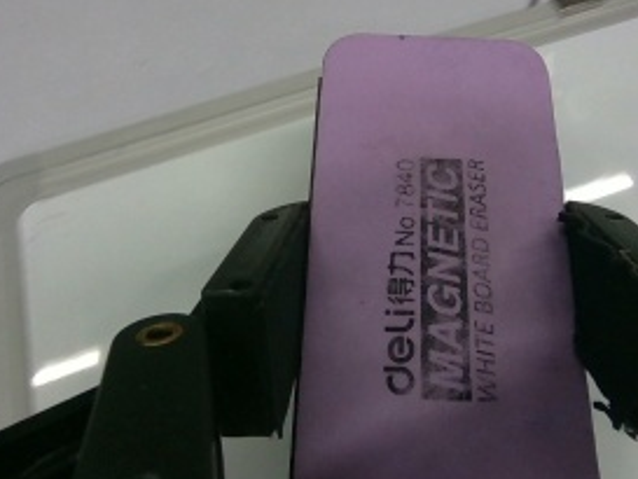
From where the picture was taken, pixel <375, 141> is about 4 in away.
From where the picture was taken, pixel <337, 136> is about 4 in away.
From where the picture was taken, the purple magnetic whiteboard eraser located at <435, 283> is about 3 in away.
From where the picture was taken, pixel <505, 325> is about 3 in away.
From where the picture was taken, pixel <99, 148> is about 7 in away.
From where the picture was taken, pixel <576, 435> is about 3 in away.
